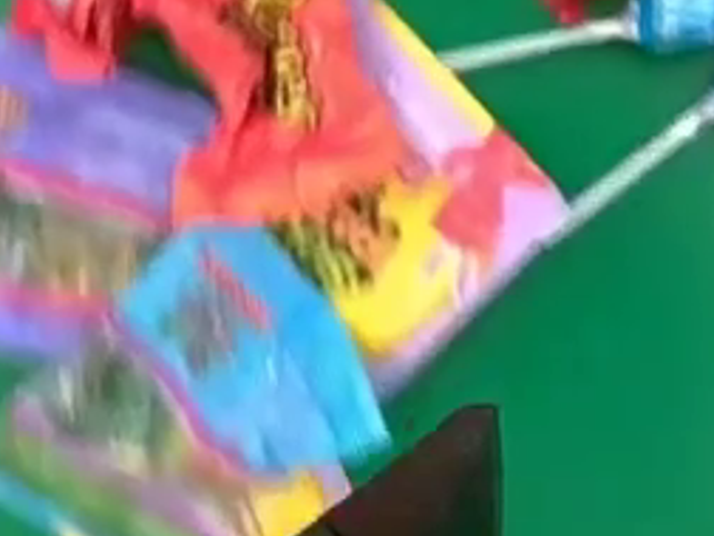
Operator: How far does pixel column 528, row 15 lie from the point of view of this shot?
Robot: About 22.1 centimetres
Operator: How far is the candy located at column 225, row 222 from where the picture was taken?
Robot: About 21.3 centimetres
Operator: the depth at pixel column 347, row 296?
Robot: About 22.6 centimetres
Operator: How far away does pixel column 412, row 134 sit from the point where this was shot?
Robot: About 22.2 centimetres
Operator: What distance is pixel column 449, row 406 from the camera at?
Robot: About 23.4 centimetres
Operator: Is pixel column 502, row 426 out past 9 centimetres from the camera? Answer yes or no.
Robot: Yes
